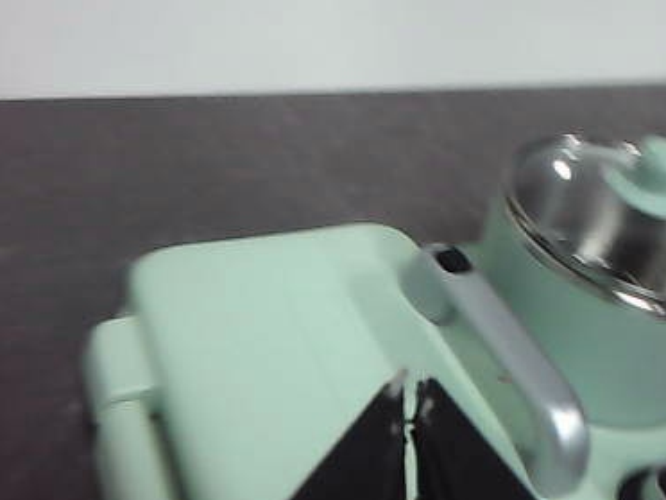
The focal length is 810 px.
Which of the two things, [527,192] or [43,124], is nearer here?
[527,192]

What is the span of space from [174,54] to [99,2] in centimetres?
7.8

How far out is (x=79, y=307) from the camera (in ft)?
1.710

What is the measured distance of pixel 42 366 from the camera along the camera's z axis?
0.480 m

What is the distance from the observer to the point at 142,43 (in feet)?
2.327

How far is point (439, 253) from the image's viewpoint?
1.369ft

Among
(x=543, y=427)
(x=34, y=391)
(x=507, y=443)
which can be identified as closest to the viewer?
(x=543, y=427)

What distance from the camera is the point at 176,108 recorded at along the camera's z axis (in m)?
0.732

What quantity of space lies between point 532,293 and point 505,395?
6.2cm

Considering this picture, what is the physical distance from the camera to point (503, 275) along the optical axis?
43.3 centimetres

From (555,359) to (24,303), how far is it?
1.044 feet

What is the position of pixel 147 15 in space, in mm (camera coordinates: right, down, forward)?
(-155, -198, 695)

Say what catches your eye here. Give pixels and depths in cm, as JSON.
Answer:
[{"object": "griddle cover", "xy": [274, 375], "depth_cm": 38.3}]

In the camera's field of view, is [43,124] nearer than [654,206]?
No

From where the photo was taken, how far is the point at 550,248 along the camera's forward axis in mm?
404

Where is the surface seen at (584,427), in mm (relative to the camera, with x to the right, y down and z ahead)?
(107, 76, 342)

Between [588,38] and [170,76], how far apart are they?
0.470 meters

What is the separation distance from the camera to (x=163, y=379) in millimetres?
377
